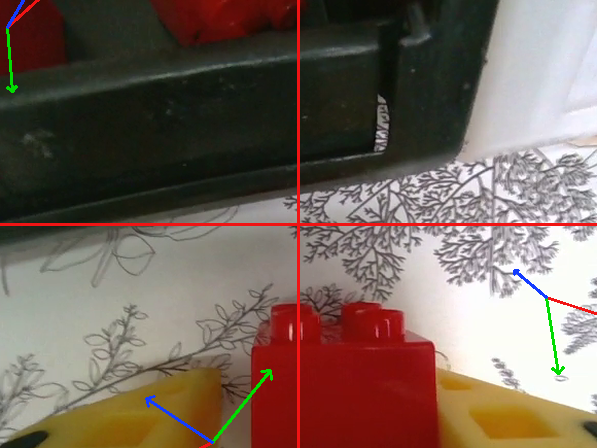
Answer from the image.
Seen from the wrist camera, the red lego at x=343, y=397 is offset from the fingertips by 0.005 m right.
